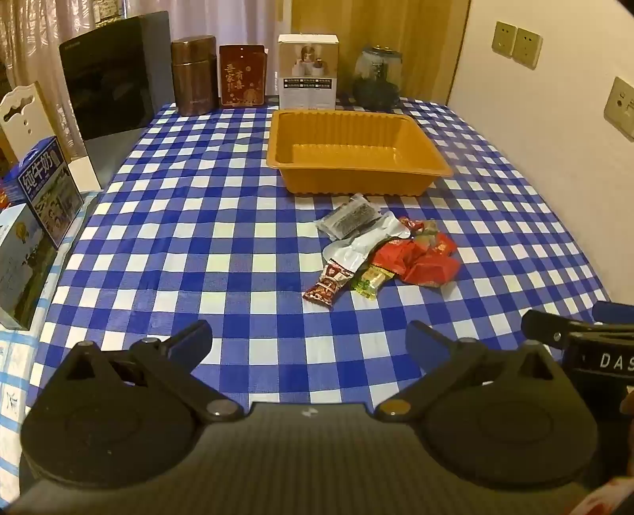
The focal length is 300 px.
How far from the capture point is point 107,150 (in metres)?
0.814

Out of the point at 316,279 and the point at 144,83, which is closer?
the point at 316,279

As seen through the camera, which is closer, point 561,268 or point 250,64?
point 561,268

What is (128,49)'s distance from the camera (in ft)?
1.935

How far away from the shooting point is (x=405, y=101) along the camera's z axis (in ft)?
2.517

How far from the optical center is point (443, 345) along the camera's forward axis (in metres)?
0.095

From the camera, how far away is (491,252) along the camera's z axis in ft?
1.232

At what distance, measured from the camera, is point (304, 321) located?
29.6 cm

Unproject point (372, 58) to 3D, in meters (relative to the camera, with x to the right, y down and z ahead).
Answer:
(0.151, -0.460, 0.590)

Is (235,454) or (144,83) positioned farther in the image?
(144,83)

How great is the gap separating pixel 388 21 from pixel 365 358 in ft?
2.635

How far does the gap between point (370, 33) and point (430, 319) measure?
2.399 feet

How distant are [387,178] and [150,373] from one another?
1.315ft

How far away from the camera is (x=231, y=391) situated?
240 mm

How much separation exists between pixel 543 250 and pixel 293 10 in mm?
762

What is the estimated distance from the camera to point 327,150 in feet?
1.748

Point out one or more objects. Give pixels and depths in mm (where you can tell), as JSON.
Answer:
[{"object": "brown canister", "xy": [194, 75], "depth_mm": 558}, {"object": "brown-red bar", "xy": [327, 283], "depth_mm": 316}, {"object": "black appliance", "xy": [107, 79], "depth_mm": 640}, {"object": "empty orange tray", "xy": [357, 186], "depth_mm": 426}, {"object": "glass jar", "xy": [377, 77]}, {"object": "silver pouch", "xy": [357, 244], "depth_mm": 351}]

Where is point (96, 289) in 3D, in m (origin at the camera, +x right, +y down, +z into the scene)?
(-0.263, 0.048, 0.294)
